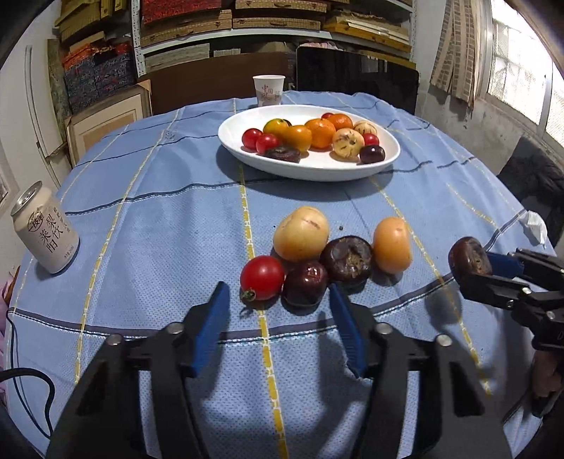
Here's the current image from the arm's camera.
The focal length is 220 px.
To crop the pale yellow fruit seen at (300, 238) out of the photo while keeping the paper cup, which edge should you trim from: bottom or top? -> bottom
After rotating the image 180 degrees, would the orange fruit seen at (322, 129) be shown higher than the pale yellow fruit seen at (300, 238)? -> no
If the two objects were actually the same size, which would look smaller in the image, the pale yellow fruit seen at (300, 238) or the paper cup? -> the paper cup
